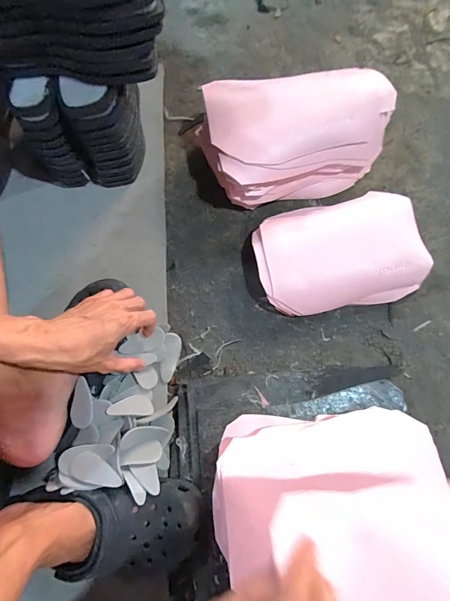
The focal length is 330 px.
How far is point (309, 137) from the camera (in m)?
0.521
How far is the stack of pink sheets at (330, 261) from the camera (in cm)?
54.0
